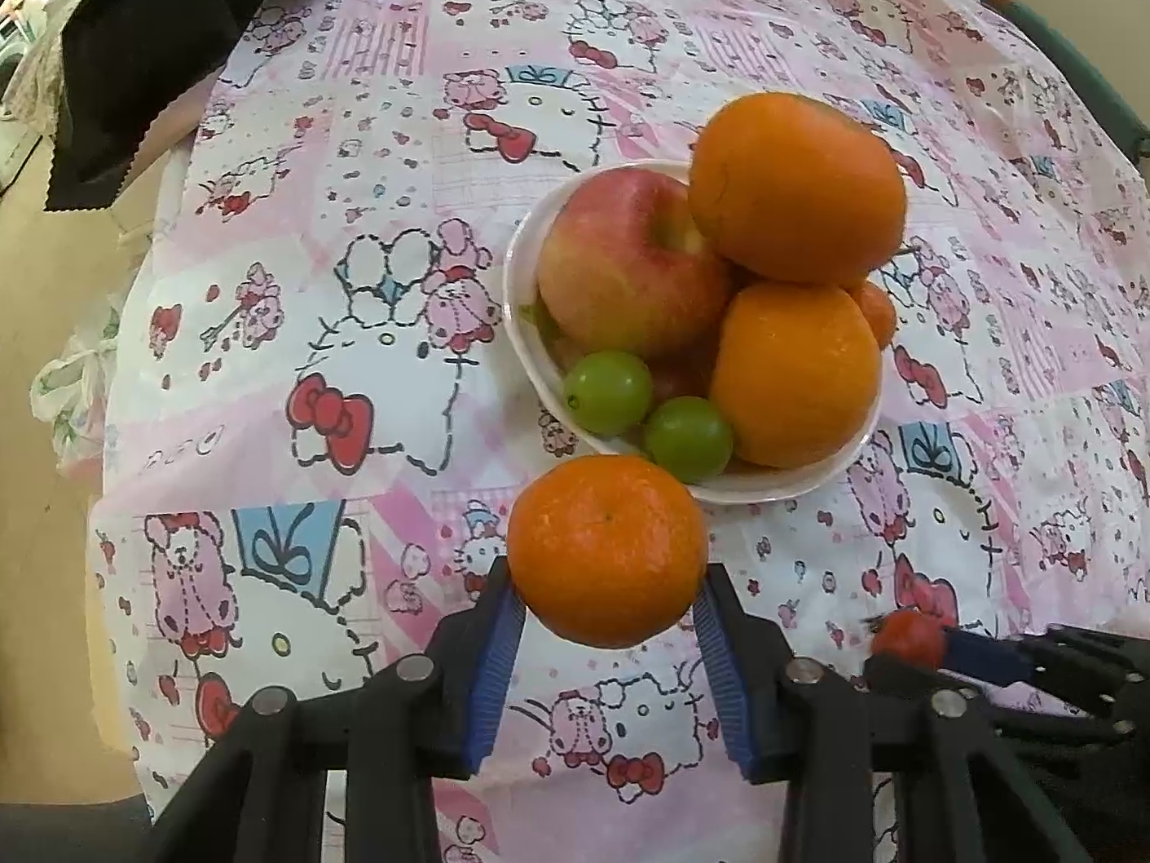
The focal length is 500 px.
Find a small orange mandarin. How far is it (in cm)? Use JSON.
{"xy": [609, 549], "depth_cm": 9.8}
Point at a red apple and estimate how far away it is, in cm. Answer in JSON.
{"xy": [629, 267], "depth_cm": 17.2}
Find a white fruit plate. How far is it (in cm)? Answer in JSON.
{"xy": [776, 484], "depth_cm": 20.3}
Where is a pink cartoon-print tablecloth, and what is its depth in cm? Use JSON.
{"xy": [344, 382], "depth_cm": 19.0}
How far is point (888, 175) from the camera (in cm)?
13.1
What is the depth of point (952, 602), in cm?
21.8
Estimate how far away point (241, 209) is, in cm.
21.6
